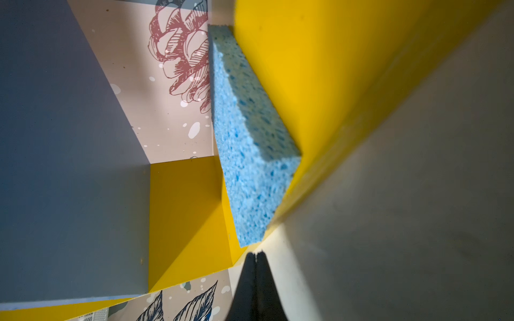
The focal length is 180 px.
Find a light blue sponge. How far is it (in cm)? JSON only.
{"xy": [259, 153], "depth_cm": 5.6}
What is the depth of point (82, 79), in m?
0.16
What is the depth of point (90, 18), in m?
0.30
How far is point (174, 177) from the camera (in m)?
0.34
